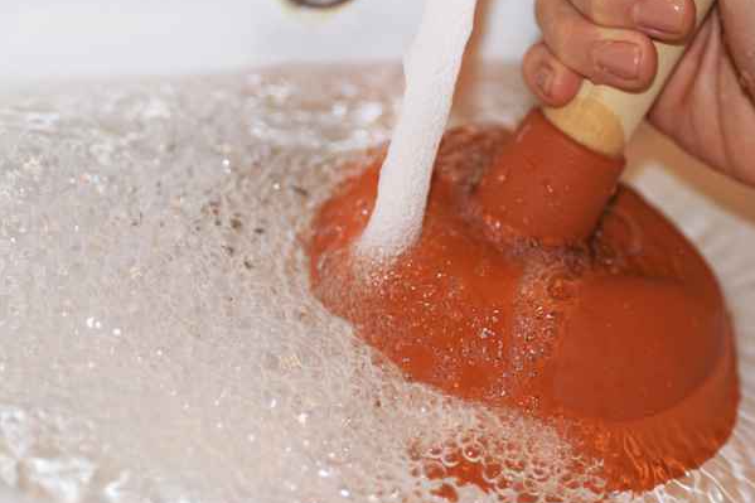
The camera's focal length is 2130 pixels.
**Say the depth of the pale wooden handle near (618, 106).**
around 638 mm

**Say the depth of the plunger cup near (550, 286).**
around 628 mm

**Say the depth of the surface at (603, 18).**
around 634 mm

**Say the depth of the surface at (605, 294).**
around 627 mm

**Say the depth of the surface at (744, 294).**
around 712 mm

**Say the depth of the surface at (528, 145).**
around 645 mm

